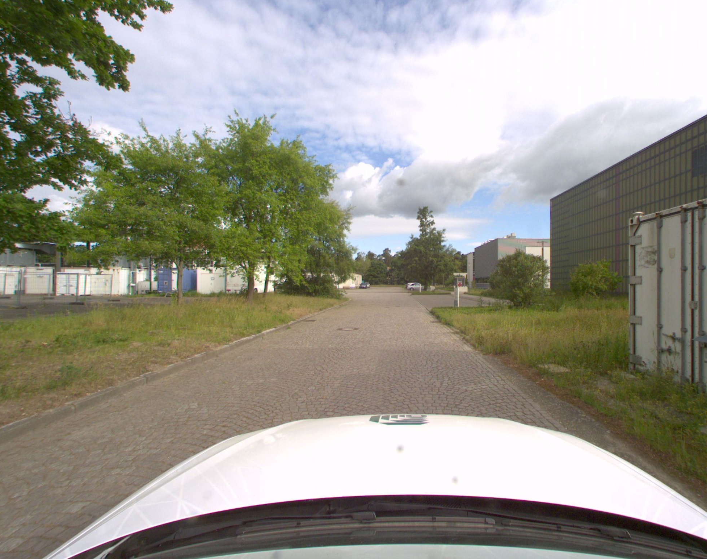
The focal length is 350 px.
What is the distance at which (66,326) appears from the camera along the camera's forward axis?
10.7 m

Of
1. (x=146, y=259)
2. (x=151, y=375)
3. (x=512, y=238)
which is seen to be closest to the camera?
(x=151, y=375)

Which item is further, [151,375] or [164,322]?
[164,322]

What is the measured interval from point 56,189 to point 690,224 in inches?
457

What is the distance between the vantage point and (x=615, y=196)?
24627 millimetres

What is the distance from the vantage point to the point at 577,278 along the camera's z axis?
14469 mm

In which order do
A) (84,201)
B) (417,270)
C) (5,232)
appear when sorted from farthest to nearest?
(417,270)
(84,201)
(5,232)

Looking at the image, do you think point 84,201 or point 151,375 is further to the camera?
point 84,201

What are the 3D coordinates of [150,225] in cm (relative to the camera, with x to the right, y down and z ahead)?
(-764, -204, 1443)

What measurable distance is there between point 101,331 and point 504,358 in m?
9.47

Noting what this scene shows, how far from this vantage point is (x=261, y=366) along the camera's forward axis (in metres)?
6.95

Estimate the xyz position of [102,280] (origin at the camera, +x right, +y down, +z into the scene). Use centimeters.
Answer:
(-2500, 16, 3883)

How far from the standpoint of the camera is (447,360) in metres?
6.75

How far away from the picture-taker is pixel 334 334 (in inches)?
434

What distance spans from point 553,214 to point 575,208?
4.65 m

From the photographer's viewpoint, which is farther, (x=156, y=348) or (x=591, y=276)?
(x=591, y=276)

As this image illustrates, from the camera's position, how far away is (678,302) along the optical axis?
430 cm

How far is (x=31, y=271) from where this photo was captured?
1616 inches

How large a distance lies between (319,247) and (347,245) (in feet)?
7.92

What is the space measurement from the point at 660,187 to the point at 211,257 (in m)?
27.0

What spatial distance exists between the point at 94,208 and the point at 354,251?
16181mm

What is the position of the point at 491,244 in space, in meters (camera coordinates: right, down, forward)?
(24.35, -5.99, 58.97)

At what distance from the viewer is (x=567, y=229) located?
32.0 meters
